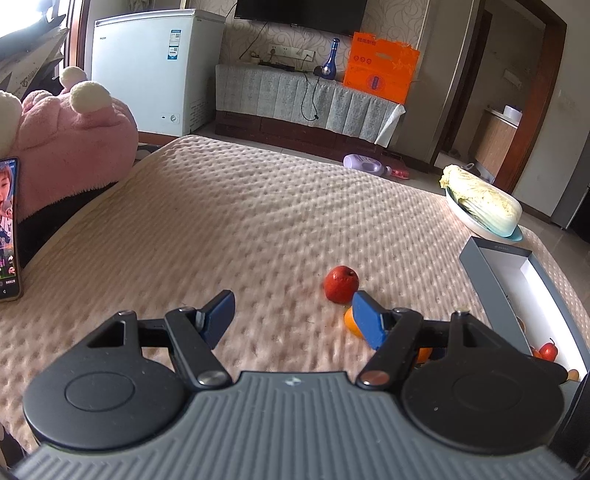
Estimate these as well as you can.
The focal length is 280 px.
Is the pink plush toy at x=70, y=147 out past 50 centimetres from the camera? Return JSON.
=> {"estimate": false}
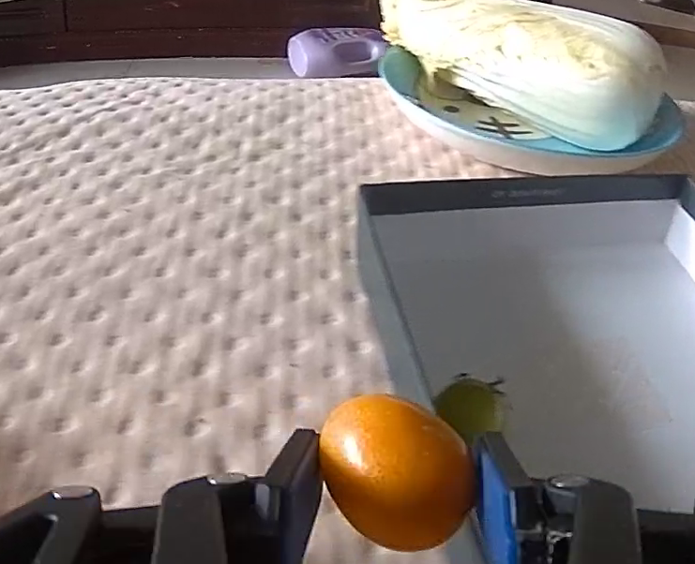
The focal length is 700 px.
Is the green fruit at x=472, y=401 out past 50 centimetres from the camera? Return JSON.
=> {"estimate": false}
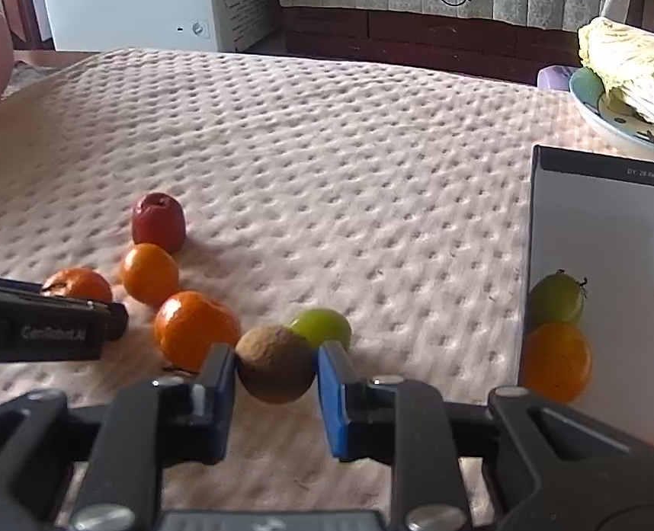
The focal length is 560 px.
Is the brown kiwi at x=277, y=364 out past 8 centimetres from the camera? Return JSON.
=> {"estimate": true}
